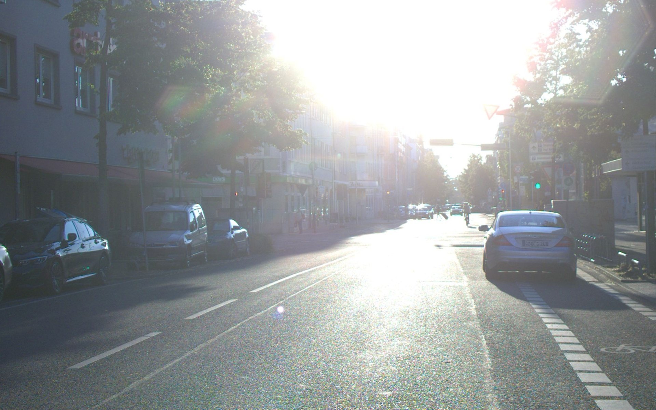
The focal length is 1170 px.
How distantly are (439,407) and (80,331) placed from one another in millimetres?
7822

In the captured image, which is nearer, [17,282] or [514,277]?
[17,282]

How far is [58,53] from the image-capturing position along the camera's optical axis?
1346 inches

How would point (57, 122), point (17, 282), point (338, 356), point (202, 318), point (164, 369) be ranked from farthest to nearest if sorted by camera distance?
point (57, 122), point (17, 282), point (202, 318), point (338, 356), point (164, 369)

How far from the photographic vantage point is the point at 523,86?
156ft

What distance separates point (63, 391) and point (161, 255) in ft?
65.9

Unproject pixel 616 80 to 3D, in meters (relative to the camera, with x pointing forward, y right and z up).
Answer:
(24.79, 6.14, 2.54)

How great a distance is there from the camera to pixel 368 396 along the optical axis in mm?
9817

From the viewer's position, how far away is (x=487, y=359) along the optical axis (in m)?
12.5

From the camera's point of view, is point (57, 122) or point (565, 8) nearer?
point (565, 8)

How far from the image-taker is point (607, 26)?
26003 millimetres

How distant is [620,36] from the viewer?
79.8 feet

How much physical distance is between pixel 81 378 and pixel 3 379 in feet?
2.54

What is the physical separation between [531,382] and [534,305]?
9068mm

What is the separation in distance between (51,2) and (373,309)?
19.5 metres

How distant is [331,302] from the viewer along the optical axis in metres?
19.6

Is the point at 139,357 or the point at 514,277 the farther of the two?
the point at 514,277

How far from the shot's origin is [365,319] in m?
16.8

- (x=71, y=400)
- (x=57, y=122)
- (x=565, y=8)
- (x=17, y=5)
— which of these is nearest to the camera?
(x=71, y=400)

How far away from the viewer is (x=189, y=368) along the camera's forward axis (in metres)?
11.8

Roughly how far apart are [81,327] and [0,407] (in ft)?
22.5

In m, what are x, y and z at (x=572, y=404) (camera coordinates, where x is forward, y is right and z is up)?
(9.69, 2.04, -1.67)

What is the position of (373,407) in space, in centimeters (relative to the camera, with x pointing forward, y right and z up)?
(944, 39, -165)
